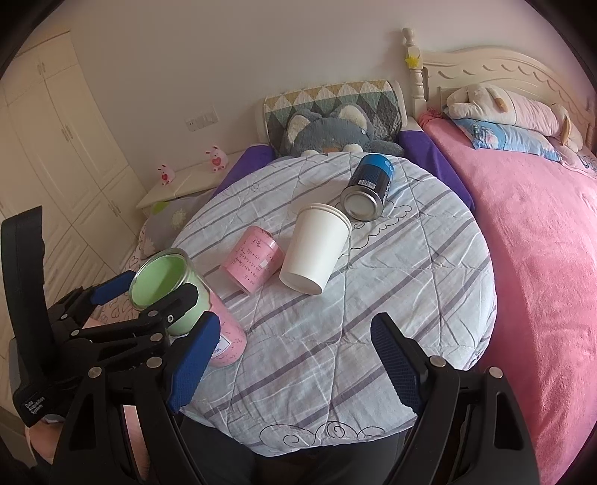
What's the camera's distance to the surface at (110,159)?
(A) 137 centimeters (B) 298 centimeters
A
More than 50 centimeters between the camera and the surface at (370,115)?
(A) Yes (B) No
A
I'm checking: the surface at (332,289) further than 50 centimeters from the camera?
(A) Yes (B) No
B
